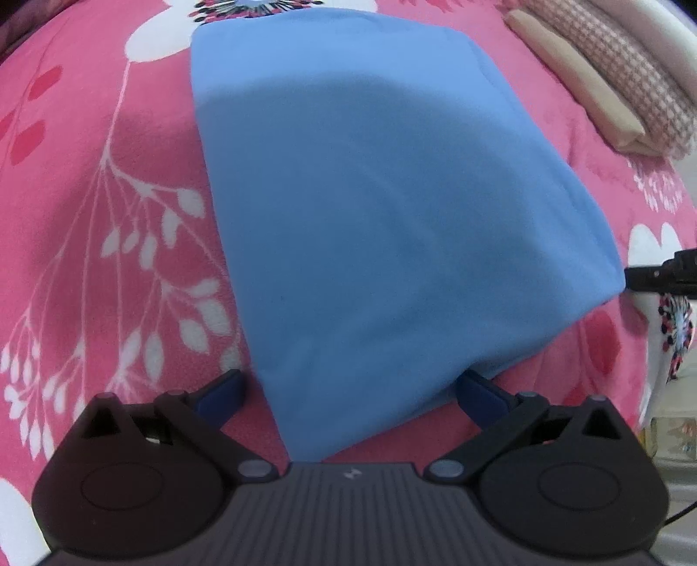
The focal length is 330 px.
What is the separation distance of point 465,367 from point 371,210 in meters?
0.088

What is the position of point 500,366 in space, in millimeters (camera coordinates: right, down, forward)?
(76, 39, 150)

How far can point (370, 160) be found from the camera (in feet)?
0.530

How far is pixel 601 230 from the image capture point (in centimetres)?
18.5

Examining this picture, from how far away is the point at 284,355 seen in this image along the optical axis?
0.138 meters

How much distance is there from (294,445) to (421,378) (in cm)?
6.4

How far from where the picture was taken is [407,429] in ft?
0.468

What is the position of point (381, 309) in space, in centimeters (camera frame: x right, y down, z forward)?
(1.4, 0.8, 14.4)

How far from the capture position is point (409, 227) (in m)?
0.155

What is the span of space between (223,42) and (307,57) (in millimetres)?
67

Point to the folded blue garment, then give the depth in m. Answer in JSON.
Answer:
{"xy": [384, 227], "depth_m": 0.154}

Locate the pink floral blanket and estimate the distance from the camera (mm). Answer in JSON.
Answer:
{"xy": [109, 183], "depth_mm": 146}

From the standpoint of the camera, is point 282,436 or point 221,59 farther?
point 221,59

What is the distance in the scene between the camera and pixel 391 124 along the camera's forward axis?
16.8 centimetres

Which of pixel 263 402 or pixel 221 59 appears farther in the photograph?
pixel 221 59

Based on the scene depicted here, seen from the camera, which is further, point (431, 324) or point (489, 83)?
point (489, 83)

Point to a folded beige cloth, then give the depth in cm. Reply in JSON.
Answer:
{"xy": [580, 87], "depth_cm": 24.4}

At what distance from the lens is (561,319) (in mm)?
161

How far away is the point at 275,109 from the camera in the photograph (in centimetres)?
16.2

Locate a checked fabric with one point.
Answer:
(641, 74)

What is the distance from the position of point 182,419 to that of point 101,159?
0.183m
